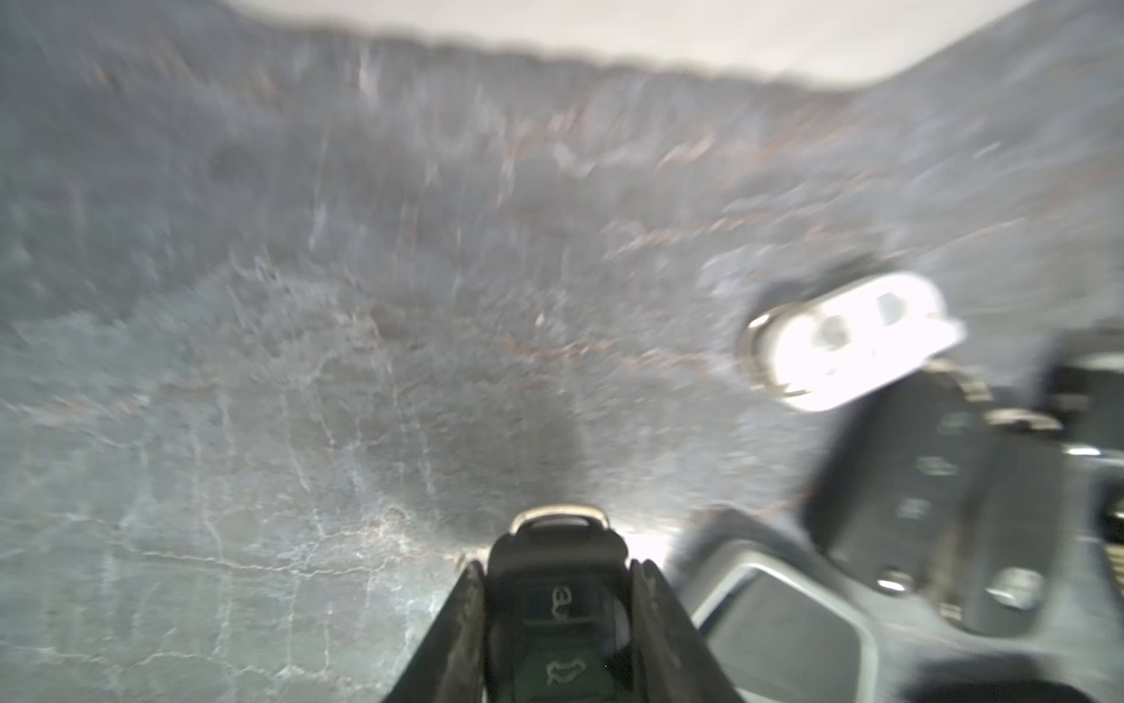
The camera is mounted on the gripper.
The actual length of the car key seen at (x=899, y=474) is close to 6.9 cm.
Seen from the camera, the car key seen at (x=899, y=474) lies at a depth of 12.0 cm.
